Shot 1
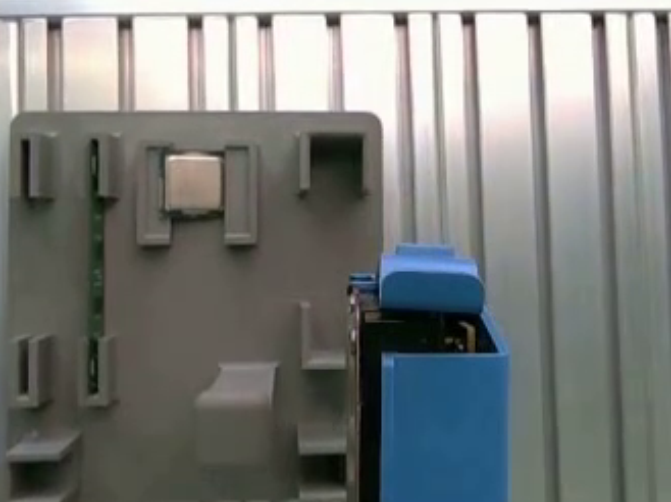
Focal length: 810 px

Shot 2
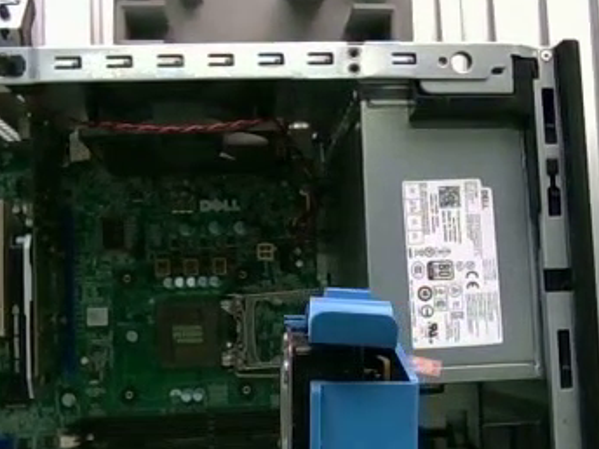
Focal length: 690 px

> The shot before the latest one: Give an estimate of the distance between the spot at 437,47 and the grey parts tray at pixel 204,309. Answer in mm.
Around 201 millimetres, point to point.
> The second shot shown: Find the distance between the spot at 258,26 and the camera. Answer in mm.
Estimated at 485 millimetres.
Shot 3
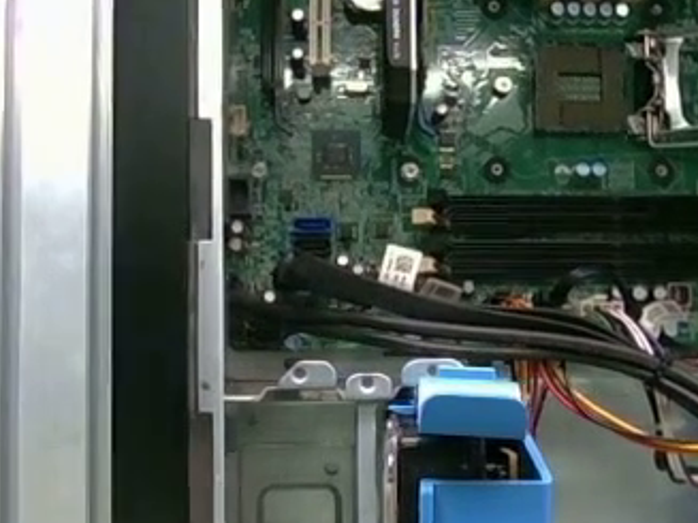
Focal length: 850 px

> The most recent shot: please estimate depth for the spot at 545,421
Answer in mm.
The camera is 382 millimetres from the spot at 545,421.
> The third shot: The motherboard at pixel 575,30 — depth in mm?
About 391 millimetres from the camera.
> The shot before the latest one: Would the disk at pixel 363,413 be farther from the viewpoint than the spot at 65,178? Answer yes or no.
no
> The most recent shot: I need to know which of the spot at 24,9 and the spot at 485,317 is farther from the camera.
The spot at 24,9 sits farther back.
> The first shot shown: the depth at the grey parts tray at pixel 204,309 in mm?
That's 450 millimetres.
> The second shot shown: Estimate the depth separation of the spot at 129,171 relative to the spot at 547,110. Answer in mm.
Estimated 75 millimetres.
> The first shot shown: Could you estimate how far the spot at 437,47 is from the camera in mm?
Approximately 466 millimetres.
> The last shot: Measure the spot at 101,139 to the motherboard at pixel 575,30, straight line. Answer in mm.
222 millimetres or so.
